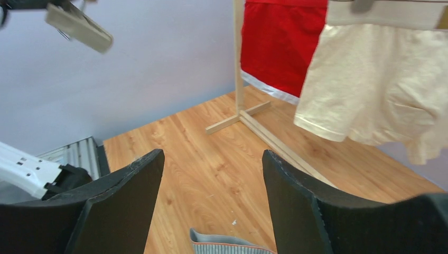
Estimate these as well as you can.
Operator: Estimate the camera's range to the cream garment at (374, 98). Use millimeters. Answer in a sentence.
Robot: Along the camera's viewing axis, the cream garment is 325 millimetres out.
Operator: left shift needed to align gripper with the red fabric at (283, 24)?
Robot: no
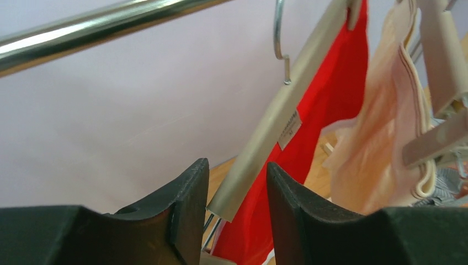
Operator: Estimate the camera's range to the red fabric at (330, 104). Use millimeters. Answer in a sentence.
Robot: Along the camera's viewing axis, the red fabric is 252 millimetres out.
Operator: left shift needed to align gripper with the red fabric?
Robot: no
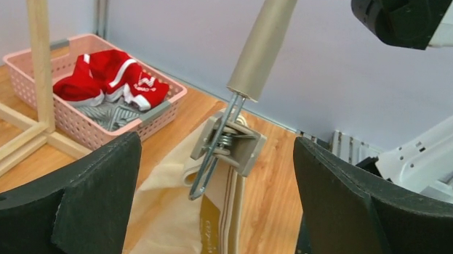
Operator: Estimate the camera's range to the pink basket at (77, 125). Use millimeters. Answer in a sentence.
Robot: Along the camera's viewing axis, the pink basket is 526 millimetres out.
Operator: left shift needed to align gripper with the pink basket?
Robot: yes
